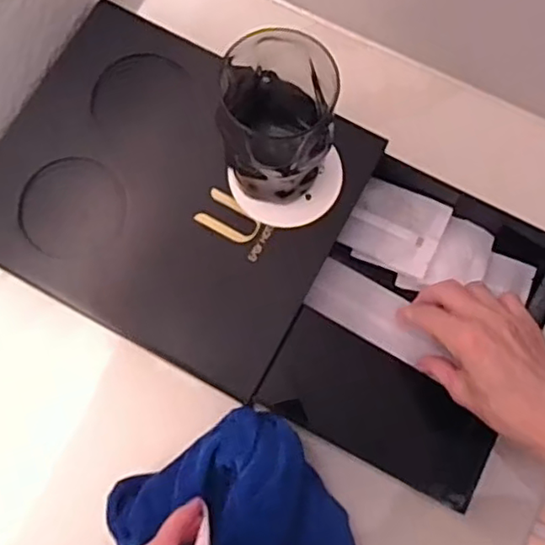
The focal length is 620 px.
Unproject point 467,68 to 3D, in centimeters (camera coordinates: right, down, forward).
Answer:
(17.3, -18.1, 55.5)

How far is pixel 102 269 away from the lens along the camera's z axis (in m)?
0.45

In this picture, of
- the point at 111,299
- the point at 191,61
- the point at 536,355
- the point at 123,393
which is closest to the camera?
the point at 536,355

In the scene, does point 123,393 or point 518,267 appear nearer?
point 518,267

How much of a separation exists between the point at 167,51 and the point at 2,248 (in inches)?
7.85

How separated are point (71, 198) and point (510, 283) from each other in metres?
0.35

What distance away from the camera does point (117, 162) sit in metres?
0.47

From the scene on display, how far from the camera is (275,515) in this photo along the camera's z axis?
15.96 inches

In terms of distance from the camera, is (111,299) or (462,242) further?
(462,242)

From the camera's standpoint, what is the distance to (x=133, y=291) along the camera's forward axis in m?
0.45

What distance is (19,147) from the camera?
1.553ft

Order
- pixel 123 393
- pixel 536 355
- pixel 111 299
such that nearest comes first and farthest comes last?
pixel 536 355, pixel 111 299, pixel 123 393

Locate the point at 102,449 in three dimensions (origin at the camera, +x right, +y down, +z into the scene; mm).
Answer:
(-204, 212, 738)

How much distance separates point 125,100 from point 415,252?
0.26 meters

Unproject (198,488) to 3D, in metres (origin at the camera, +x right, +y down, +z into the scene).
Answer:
(-0.052, 0.150, 0.430)

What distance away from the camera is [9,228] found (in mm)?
457

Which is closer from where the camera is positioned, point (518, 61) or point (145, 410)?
point (518, 61)

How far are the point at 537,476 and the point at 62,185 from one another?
43.8 cm

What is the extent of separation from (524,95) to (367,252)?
0.705ft

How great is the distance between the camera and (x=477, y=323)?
16.18 inches

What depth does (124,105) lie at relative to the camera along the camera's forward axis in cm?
48.7

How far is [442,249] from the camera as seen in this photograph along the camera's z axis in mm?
496

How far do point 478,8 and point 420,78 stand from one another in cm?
9.7
